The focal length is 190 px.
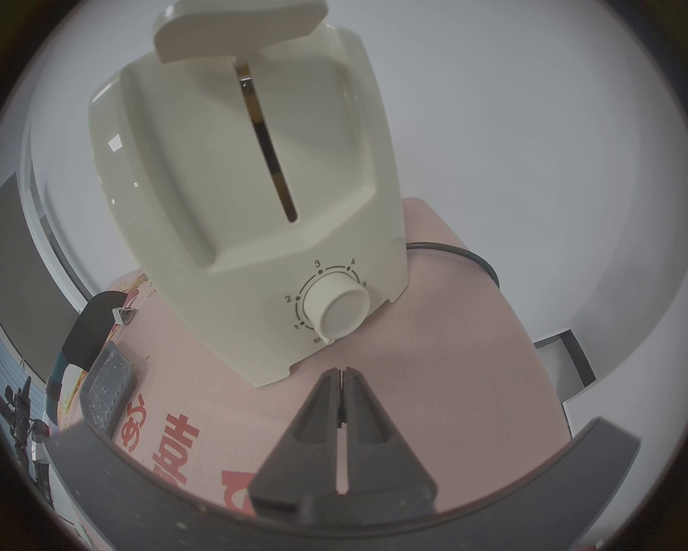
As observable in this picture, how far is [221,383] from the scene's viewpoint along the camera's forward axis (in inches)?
4.05

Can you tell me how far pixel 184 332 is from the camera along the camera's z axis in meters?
0.149

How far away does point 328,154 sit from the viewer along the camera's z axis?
0.068 metres

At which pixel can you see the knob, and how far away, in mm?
[342,306], 78 mm

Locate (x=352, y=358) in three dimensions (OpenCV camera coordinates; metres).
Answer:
(0.005, 0.049, 0.104)

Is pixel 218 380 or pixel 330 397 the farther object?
pixel 218 380

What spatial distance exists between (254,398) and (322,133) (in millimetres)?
141

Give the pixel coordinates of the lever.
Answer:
[240,25]

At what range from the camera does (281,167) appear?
2.43 inches

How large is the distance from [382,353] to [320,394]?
0.048 metres

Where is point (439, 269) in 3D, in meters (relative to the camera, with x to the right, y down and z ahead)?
(0.080, -0.004, 0.146)

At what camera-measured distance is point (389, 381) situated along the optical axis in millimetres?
89

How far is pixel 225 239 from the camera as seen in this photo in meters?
0.060

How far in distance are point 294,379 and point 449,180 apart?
34.4 cm

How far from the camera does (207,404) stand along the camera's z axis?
0.297 feet

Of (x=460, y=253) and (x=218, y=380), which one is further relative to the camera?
(x=460, y=253)

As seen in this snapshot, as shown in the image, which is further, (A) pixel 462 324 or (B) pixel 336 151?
(A) pixel 462 324

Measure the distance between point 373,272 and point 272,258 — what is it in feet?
0.179

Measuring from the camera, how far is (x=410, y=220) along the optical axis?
227mm
